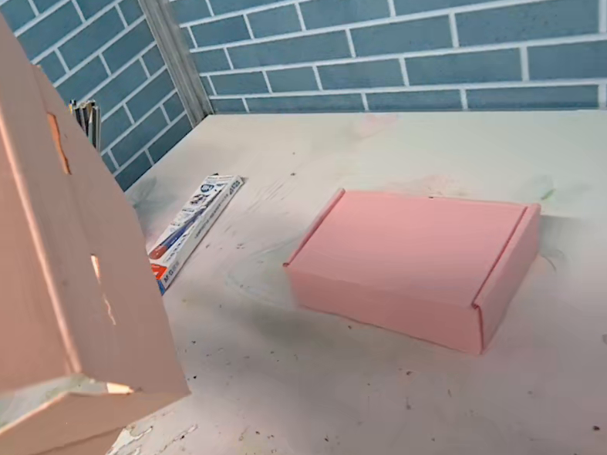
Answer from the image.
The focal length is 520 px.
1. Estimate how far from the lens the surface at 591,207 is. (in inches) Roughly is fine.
19 in.
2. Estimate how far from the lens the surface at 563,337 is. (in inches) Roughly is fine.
16 in.
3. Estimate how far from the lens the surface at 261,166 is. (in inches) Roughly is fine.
27 in.
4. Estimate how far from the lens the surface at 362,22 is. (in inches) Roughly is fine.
27 in.
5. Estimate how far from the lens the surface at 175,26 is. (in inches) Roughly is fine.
34 in.
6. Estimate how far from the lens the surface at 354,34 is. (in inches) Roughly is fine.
28 in.
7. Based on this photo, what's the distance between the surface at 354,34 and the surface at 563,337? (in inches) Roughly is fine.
17 in.
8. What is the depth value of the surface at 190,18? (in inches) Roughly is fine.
33 in.
